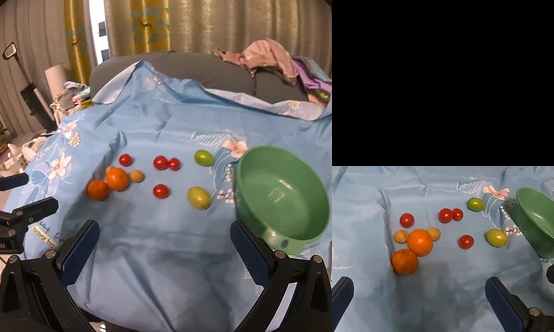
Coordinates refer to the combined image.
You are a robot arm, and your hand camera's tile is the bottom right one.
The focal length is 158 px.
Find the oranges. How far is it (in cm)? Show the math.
Position in the image: (420, 242)
Opposite edges: (412, 232), (429, 254)
Size in the image = sqrt((429 - 412)^2 + (254 - 232)^2) = 28 px
Actual size ≈ 4.6 cm
Distance = focal length * actual size / size in the image = 158 * 4.6 / 28 = 26.0 cm
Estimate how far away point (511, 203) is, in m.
0.373
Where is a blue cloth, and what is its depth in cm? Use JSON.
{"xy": [374, 188], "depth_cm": 33.6}
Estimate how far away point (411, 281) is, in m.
0.239
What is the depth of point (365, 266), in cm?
24.4
